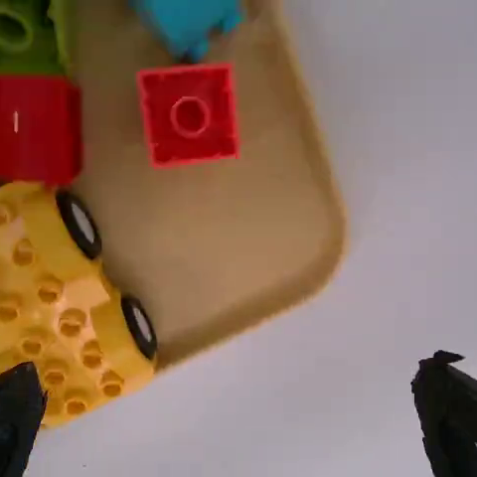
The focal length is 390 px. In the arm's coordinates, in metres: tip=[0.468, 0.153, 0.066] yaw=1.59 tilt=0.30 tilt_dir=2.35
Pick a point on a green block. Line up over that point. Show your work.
Green block: pixel (10, 31)
Going straight down, the gripper lands at: (189, 274)
Gap right in the picture ≈ -0.055 m
Gap up in the picture ≈ 0.092 m
Picture right, in the arm's axes = (cos(yaw), sin(yaw)) = (cos(1.59), sin(1.59)) = (-0.019, 1.000)
Picture up, in the arm's axes = (-sin(yaw), cos(yaw)) = (-1.000, -0.019)
Move = gap right · picture right + gap up · picture up = -0.055 · (-0.019, 1.000) + 0.092 · (-1.000, -0.019) = (-0.091, -0.057) m
New position = tip + move = (0.468, 0.153) + (-0.091, -0.057) = (0.377, 0.096) m
Distance to move = √((-0.091)² + (-0.057)²) = 0.107 m
Lined up before the move (within 0.02 m)? 0.107 ≥ 0.02, so no
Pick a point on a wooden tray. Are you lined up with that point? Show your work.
Wooden tray: pixel (245, 224)
Going straight down, the gripper lands at: (189, 274)
Gap right in the picture ≈ 0.025 m
Gap up in the picture ≈ 0.023 m
Picture right, in the arm's axes = (cos(yaw), sin(yaw)) = (cos(1.59), sin(1.59)) = (-0.019, 1.000)
Picture up, in the arm's axes = (-sin(yaw), cos(yaw)) = (-1.000, -0.019)
Move = gap right · picture right + gap up · picture up = 0.025 · (-0.019, 1.000) + 0.023 · (-1.000, -0.019) = (-0.023, 0.025) m
New position = tip + move = (0.468, 0.153) + (-0.023, 0.025) = (0.445, 0.178) m
Distance to move = √((-0.023)² + 0.025²) = 0.034 m
Lined up (within 0.02 m)? 0.034 ≥ 0.02, so no
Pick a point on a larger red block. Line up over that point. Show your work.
Larger red block: pixel (32, 128)
Going straight down, the gripper lands at: (189, 274)
Gap right in the picture ≈ -0.051 m
Gap up in the picture ≈ 0.062 m
Picture right, in the arm's axes = (cos(yaw), sin(yaw)) = (cos(1.59), sin(1.59)) = (-0.019, 1.000)
Picture up, in the arm's axes = (-sin(yaw), cos(yaw)) = (-1.000, -0.019)
Move = gap right · picture right + gap up · picture up = -0.051 · (-0.019, 1.000) + 0.062 · (-1.000, -0.019) = (-0.061, -0.052) m
New position = tip + move = (0.468, 0.153) + (-0.061, -0.052) = (0.407, 0.101) m
Distance to move = √((-0.061)² + (-0.052)²) = 0.080 m
Lined up before the move (within 0.02 m)? 0.080 ≥ 0.02, so no
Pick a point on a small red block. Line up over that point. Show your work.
Small red block: pixel (189, 116)
Going straight down, the gripper lands at: (189, 274)
Gap right in the picture ≈ -0.001 m
Gap up in the picture ≈ 0.066 m
Picture right, in the arm's axes = (cos(yaw), sin(yaw)) = (cos(1.59), sin(1.59)) = (-0.019, 1.000)
Picture up, in the arm's axes = (-sin(yaw), cos(yaw)) = (-1.000, -0.019)
Move = gap right · picture right + gap up · picture up = -0.001 · (-0.019, 1.000) + 0.066 · (-1.000, -0.019) = (-0.066, -0.002) m
New position = tip + move = (0.468, 0.153) + (-0.066, -0.002) = (0.402, 0.151) m
Distance to move = √((-0.066)² + (-0.002)²) = 0.066 m
Lined up before the move (within 0.02 m)? 0.066 ≥ 0.02, so no
